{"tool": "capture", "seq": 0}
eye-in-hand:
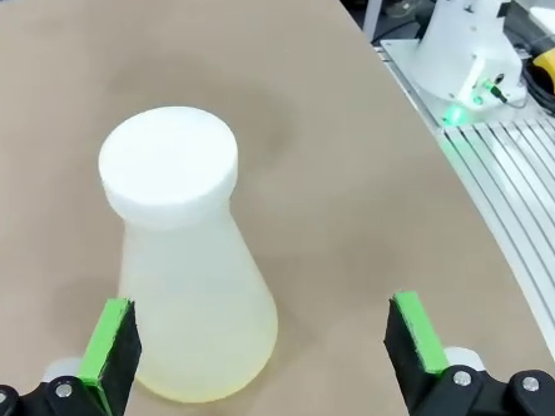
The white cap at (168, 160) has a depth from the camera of 15.9 cm.
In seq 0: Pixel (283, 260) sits 33.5 cm from the camera.
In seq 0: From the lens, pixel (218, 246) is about 18.2 cm away.
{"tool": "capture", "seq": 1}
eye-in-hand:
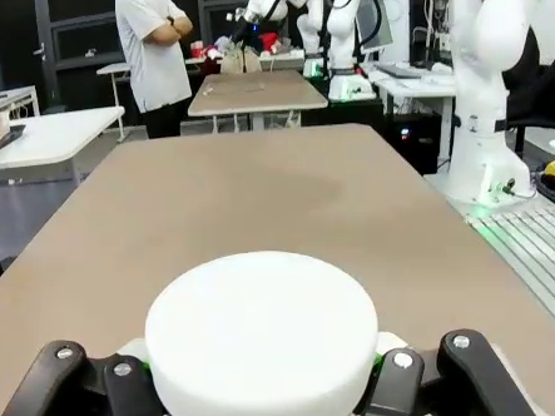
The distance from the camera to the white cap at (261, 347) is 9.1 cm.
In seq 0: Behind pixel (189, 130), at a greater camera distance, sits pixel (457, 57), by 45.1 cm.
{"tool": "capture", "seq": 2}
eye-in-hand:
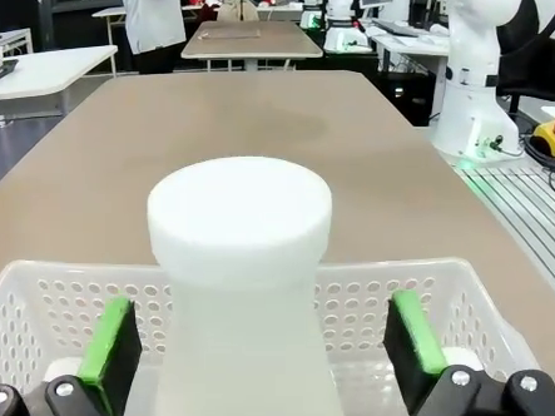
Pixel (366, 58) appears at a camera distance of 187.4 cm.
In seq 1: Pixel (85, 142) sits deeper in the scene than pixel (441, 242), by 57.3 cm.
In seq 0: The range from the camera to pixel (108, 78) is 46.2 cm.
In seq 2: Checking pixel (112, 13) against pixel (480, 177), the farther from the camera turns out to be pixel (112, 13).
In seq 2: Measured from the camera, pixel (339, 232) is 43.2 cm away.
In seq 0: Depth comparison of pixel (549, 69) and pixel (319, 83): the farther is pixel (549, 69).
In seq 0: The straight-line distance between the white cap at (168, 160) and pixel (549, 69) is 80.2 cm.
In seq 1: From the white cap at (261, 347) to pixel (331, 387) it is 1.7 cm.
